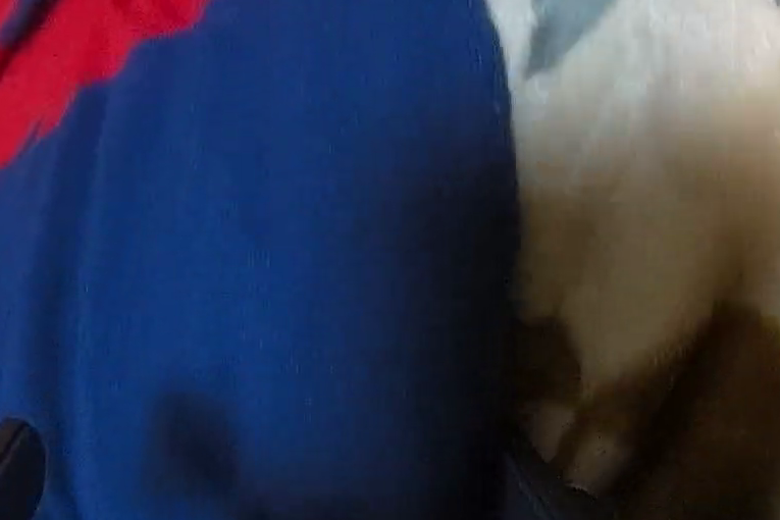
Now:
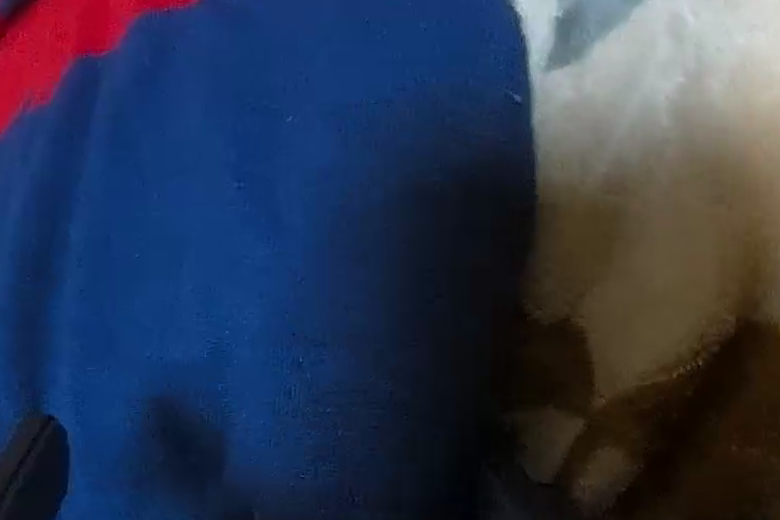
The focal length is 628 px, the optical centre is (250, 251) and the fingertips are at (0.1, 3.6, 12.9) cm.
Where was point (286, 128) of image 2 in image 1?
[276, 151]
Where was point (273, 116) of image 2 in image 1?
[269, 136]
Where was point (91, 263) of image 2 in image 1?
[95, 285]
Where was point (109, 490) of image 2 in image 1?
[128, 500]
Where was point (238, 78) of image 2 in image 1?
[228, 104]
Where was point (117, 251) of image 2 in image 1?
[120, 273]
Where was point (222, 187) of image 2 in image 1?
[216, 208]
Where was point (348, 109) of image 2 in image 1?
[340, 126]
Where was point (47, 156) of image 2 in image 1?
[56, 181]
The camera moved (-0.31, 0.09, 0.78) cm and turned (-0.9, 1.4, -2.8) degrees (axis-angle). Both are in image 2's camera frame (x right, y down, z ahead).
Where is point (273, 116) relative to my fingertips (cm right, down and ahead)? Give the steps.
Same point in image 1: (269, 136)
Lens distortion: too large to triangulate
Depth by eye ≈ 14.3 cm
Right of the camera = (x - centre x) * depth / focal length = (273 - 250) * 14.3 / 628 = 0.5 cm
Down from the camera = (y - centre y) * depth / focal length = (116 - 251) * 14.3 / 628 = -3.1 cm
From the fingertips = (right, down, depth) - fingertips = (0.5, -3.1, 14.3) - (0.1, 3.6, 12.9) = (0.4, -6.7, 1.4) cm
Between the fingers? no
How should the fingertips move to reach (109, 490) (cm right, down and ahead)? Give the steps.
Same point in image 1: (128, 500)
Lens distortion: too large to triangulate
Depth by eye ≈ 15.7 cm
Right of the camera ≈ -3.8 cm
Down from the camera ≈ 6.4 cm
From the fingertips = (right, down, depth) - fingertips = (-3.8, 6.4, 15.7) - (0.1, 3.6, 12.9) = (-3.9, 2.8, 2.8) cm
Between the fingers? no
